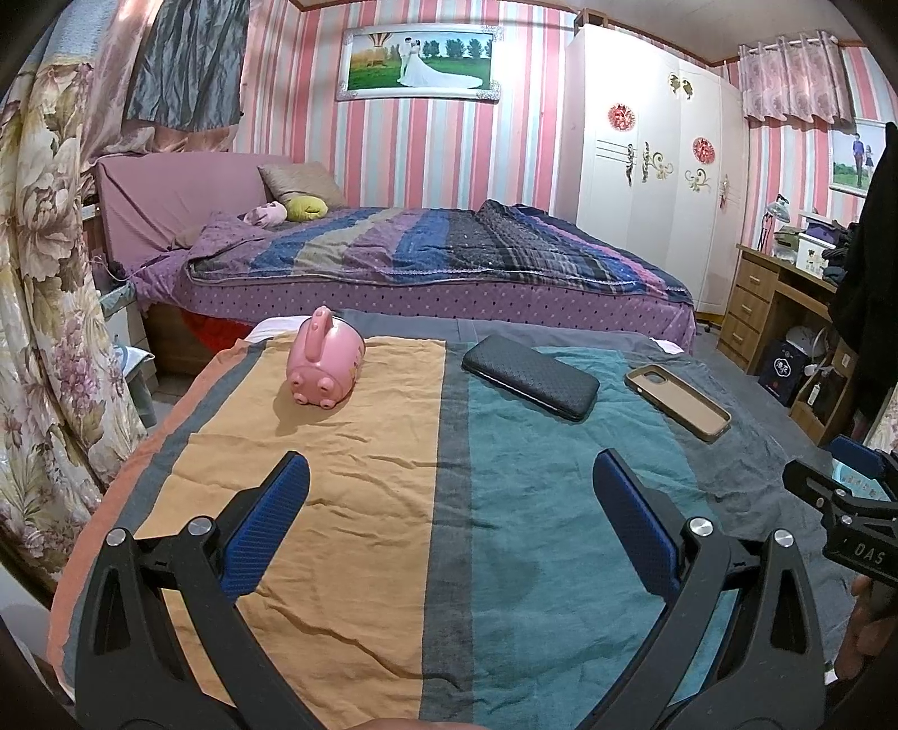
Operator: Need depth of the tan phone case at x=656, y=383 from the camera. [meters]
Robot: approx. 0.396 meters
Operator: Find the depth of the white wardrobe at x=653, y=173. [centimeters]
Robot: approx. 186.6 centimeters
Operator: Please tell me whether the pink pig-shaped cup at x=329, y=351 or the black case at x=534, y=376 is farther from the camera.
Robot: the black case
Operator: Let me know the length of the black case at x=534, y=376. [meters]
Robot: approx. 0.152 meters
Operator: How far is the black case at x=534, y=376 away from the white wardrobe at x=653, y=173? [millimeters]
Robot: approx. 2385 millimeters
